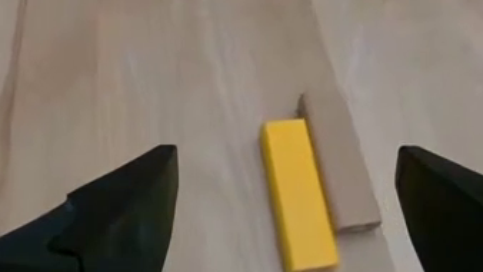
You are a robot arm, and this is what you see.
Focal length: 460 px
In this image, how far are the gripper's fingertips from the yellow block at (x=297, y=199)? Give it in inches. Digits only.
5
